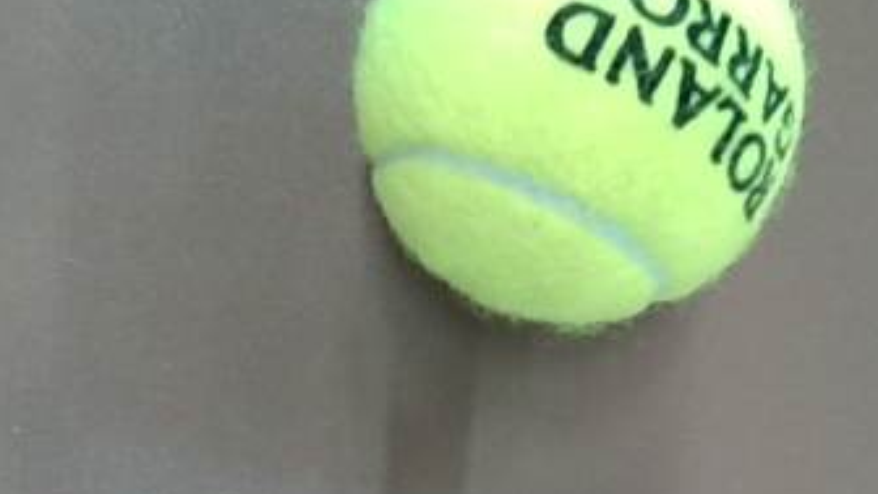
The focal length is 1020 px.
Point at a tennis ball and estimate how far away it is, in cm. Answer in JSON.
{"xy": [581, 82], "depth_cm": 13.1}
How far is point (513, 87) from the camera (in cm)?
13.2
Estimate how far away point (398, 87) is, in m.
0.143
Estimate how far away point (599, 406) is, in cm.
20.2
